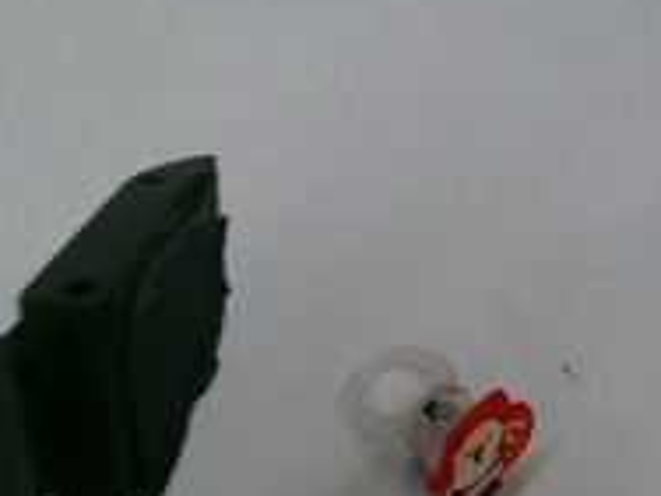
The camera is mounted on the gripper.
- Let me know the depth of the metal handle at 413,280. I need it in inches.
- I can't see the metal handle here.
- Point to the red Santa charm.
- 444,423
